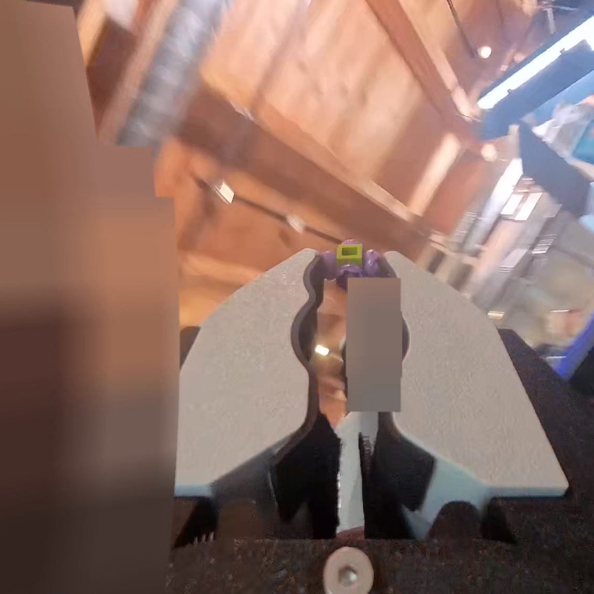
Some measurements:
1. What is the depth value of the point at x=200, y=178?
Depth: 3.12m.
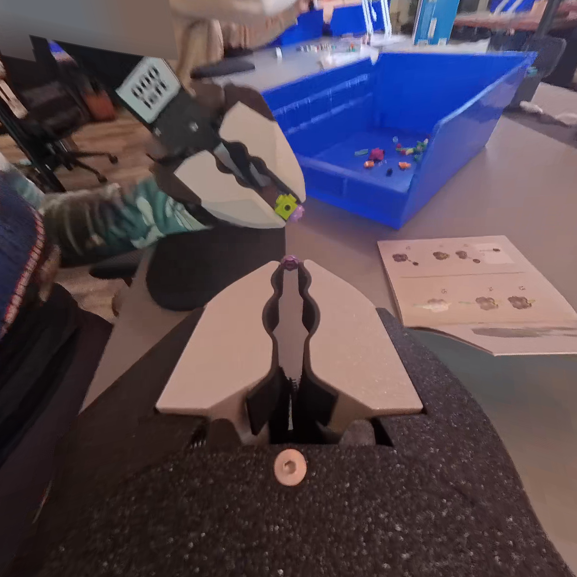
2. What is the depth value of the point at x=179, y=304?
Depth: 0.22m.
